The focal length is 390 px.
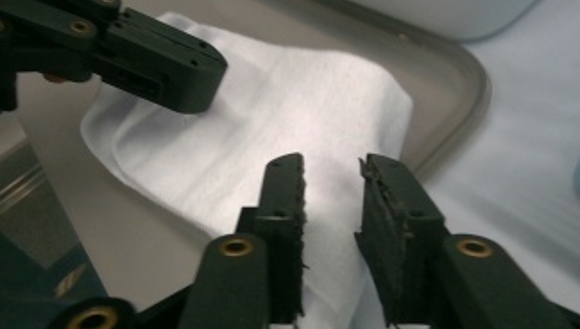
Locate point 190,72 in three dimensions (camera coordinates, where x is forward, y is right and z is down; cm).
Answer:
(13.3, -3.4, -3.1)

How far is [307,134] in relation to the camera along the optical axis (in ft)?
0.485

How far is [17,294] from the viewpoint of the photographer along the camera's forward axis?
0.168 metres

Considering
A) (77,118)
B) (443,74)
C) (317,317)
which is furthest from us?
(77,118)

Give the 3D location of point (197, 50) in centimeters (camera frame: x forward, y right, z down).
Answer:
(13.9, -3.3, -4.0)

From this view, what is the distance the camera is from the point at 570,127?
14.5cm

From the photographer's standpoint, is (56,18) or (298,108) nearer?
(56,18)

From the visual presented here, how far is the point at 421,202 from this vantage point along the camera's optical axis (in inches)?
3.11

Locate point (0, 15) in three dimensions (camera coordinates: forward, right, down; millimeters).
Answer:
(112, -83, -43)

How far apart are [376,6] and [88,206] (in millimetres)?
174

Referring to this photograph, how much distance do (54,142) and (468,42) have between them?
225mm

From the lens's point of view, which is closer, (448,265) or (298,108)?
(448,265)

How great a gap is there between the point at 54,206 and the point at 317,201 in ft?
0.473

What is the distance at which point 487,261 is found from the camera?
0.215ft

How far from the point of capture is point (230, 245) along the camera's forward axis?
0.233 feet

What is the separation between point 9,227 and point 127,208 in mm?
65

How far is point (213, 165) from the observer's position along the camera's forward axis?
0.162 meters

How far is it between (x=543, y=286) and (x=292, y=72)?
122 mm

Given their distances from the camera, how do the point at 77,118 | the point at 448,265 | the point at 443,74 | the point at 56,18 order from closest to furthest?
the point at 448,265
the point at 56,18
the point at 443,74
the point at 77,118

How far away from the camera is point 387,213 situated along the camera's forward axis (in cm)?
8.4

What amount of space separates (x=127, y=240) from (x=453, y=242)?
14.0 centimetres

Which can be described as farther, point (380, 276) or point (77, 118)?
point (77, 118)

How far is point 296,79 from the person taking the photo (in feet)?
0.551
